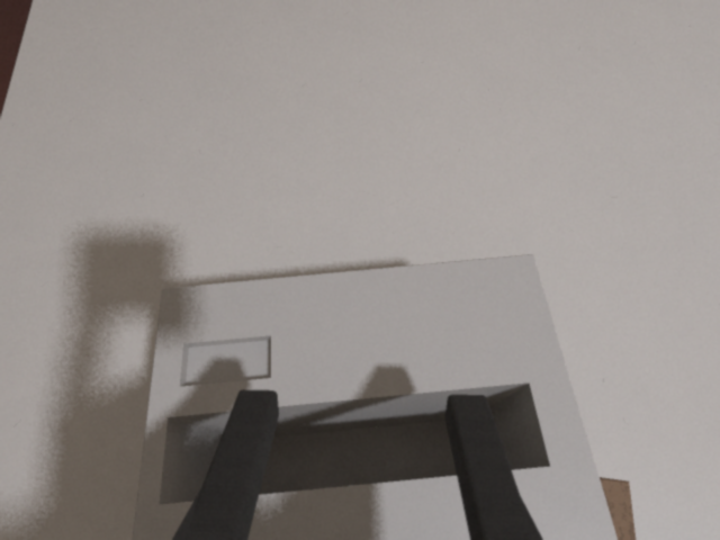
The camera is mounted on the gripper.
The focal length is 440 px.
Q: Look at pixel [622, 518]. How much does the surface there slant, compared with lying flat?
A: about 0 deg
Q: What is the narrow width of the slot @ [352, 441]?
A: about 2.3 cm
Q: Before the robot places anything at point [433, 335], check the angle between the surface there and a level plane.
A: about 0 deg
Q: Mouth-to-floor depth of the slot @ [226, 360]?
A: about 0.4 cm
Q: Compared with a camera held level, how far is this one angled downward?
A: about 64 deg
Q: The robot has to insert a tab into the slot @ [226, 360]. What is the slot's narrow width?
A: about 1.4 cm
